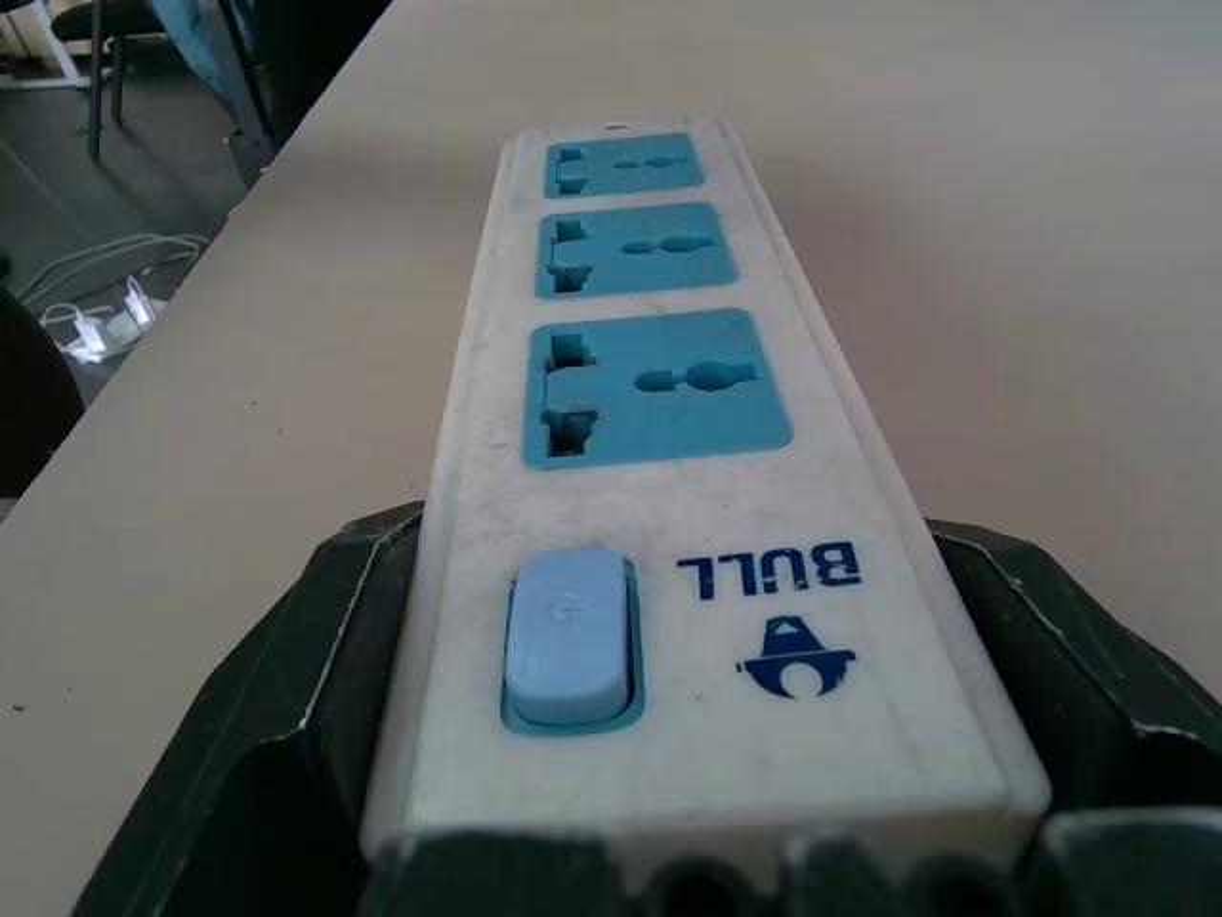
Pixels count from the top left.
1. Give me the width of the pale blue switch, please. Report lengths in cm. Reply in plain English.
The pale blue switch measures 1.0 cm across.
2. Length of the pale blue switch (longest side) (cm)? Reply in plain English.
Measured along its longest side, the pale blue switch is about 1.6 cm.
